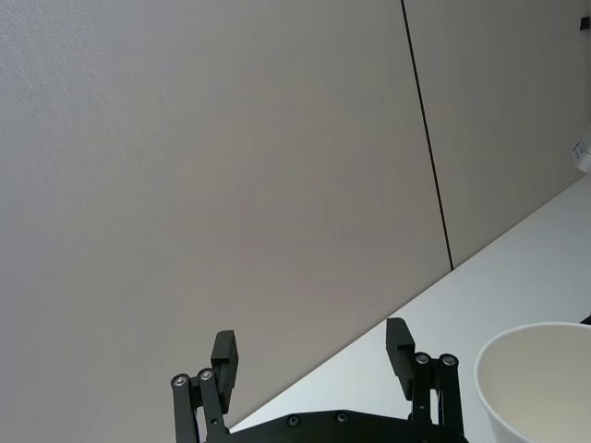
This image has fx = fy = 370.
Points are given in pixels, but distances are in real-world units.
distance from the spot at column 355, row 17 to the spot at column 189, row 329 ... 34.6 centimetres
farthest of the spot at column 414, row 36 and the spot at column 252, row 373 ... the spot at column 414, row 36
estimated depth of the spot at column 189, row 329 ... 32.0 centimetres
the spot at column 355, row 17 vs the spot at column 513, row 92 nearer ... the spot at column 355, row 17
